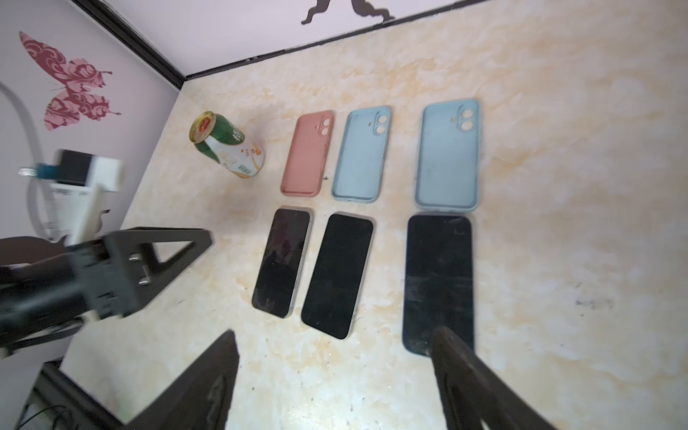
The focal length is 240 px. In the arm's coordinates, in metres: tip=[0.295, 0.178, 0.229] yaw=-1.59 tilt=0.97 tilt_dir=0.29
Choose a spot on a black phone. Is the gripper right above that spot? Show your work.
Black phone: at (438, 284)
Spot straight below the gripper: (412, 336)
Error right in the picture ≈ 0.036 m
Error up in the picture ≈ 0.049 m
Picture right, in the arm's axes = (cos(yaw), sin(yaw)) = (cos(-1.59), sin(-1.59)) = (-0.019, -1.000)
Picture up, in the arm's axes = (-sin(yaw), cos(yaw)) = (1.000, -0.019)
Move = error right × picture right + error up × picture up = 0.036 × (-0.019, -1.000) + 0.049 × (1.000, -0.019) = (0.048, -0.037) m
New position = tip + move = (0.295, 0.178) + (0.048, -0.037) = (0.343, 0.141) m
Length of the move = √(0.048² + (-0.037)²) = 0.061 m
Lined up (within 0.02 m)? 0.061 ≥ 0.02, so no
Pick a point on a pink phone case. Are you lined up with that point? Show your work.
Pink phone case: at (302, 180)
Spot straight below the gripper: (412, 336)
Error right in the picture ≈ -0.153 m
Error up in the picture ≈ 0.220 m
Picture right, in the arm's axes = (cos(yaw), sin(yaw)) = (cos(-1.59), sin(-1.59)) = (-0.019, -1.000)
Picture up, in the arm's axes = (-sin(yaw), cos(yaw)) = (1.000, -0.019)
Move = error right × picture right + error up × picture up = -0.153 × (-0.019, -1.000) + 0.220 × (1.000, -0.019) = (0.223, 0.149) m
New position = tip + move = (0.295, 0.178) + (0.223, 0.149) = (0.518, 0.327) m
Length of the move = √(0.223² + 0.149²) = 0.268 m
Lined up (within 0.02 m)? 0.268 ≥ 0.02, so no
